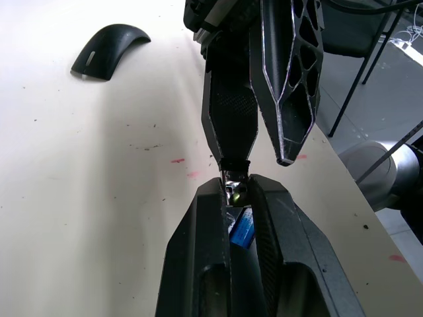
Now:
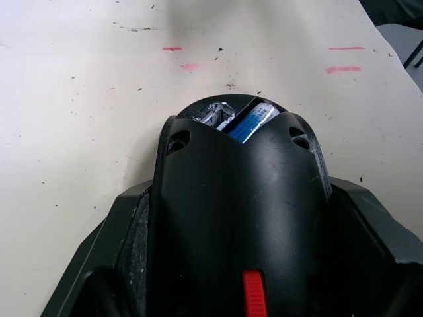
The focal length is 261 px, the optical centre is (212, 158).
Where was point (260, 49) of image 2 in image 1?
hidden
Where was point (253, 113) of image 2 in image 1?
[245, 216]
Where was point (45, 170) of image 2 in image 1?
[116, 273]
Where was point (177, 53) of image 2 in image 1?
[182, 164]
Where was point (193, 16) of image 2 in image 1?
[186, 130]
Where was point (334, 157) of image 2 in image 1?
hidden
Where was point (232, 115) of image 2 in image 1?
[233, 220]
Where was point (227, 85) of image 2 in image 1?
hidden
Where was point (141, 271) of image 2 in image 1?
on the gripper
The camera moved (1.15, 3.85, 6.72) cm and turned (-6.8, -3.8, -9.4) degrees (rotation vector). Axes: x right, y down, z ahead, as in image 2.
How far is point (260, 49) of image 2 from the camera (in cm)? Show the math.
In image 1: hidden, so can't triangulate
Estimated depth ≈ 15.6 cm
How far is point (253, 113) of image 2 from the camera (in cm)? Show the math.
In image 1: (245, 216)
Lens distortion: small
Corrected for the turn = (245, 216) rotated by (6.8, 3.8, 9.4) degrees = (255, 191)
Parallax in y = 191 − 113 = 78 px
Pixels from centre = 191 − 158 = 33 px
Depth = (focal length × move down − pixels from centre × move ahead) ÷ parallax = (261 × 3.85 − 33 × 6.72) ÷ 78 = (1004.85 − 221.76) ÷ 78 = 783.09 ÷ 78 = 10.0 cm
